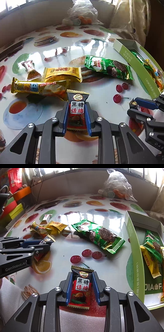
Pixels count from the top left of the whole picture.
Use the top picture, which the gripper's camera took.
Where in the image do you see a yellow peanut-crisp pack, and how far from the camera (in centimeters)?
(62, 74), 14.0 centimeters

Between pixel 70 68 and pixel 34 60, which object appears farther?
pixel 34 60

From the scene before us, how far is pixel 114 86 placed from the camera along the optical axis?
0.525ft

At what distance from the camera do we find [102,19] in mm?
512

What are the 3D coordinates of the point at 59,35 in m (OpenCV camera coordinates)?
(-0.090, -0.199, 0.280)

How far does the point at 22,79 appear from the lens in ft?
0.489

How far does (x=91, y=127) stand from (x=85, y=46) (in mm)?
234

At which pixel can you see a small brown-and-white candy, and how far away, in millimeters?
(31, 69), 145 millimeters

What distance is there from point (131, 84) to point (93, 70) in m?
0.103

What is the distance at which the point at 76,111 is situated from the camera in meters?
0.108

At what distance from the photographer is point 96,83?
161mm

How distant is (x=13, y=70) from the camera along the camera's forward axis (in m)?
0.162

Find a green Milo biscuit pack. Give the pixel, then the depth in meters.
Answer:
[109, 68], 0.168 meters

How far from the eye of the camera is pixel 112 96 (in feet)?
0.484

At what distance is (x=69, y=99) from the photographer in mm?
116

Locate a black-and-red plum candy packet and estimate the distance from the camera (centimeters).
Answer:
(77, 111), 10.9 centimeters

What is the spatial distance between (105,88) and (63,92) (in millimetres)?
83

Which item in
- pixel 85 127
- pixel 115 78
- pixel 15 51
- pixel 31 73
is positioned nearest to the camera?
pixel 85 127

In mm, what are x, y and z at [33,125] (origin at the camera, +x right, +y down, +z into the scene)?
(-49, 45, 60)

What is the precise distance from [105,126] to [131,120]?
0.102 m

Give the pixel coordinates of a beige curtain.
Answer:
(130, 18)

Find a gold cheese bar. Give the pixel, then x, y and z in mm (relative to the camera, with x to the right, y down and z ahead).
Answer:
(39, 88), at (-71, 11, 118)

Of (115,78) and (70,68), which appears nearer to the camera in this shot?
(70,68)
